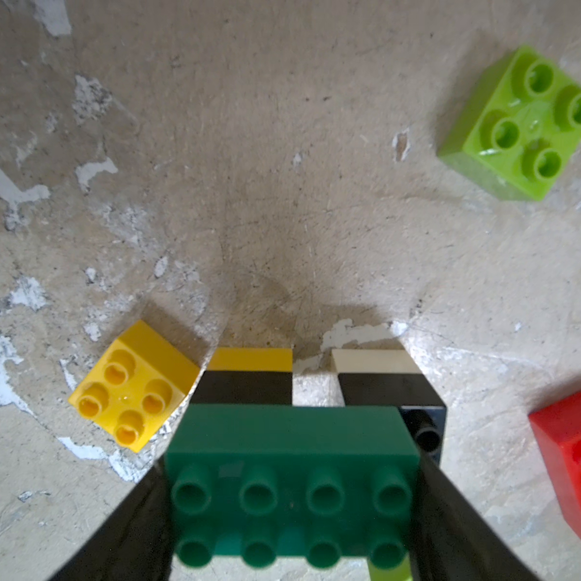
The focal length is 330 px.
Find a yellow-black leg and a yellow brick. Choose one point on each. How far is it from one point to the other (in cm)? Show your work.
Yellow-black leg: at (246, 384), depth ≈ 10.8 cm
Yellow brick: at (132, 384), depth ≈ 11.8 cm
Gap in the image plane ≈ 4.3 cm
Depth gap = 11.8 − 10.8 = 1.0 cm
Total distance = √(gap in the image plane² + depth gap²) = √(4.3² + 1.0²) = 4.4 cm
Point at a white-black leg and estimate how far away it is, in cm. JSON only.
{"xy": [384, 390], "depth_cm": 10.8}
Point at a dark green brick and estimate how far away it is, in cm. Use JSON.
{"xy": [288, 482], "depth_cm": 7.6}
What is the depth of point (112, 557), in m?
0.06
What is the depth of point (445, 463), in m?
0.15
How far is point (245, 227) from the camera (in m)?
0.12
